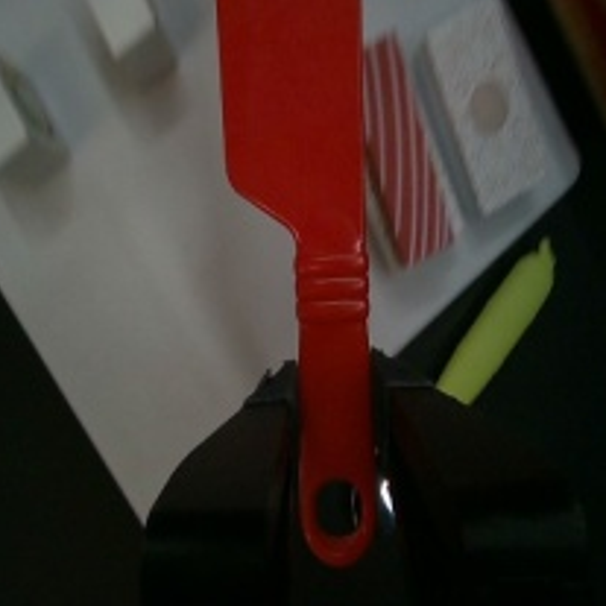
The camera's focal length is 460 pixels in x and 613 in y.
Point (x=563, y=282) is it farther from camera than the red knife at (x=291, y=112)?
yes

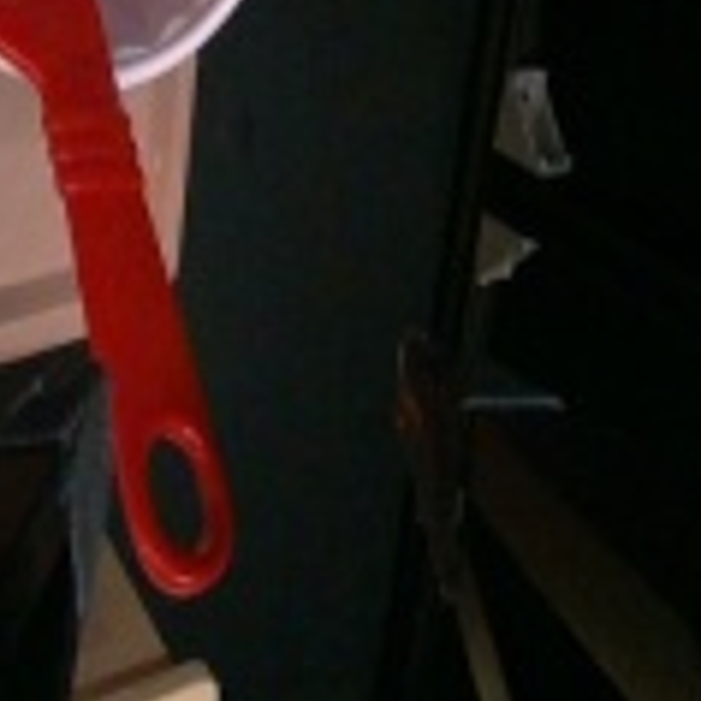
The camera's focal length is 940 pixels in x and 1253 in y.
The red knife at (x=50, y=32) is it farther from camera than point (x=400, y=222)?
no

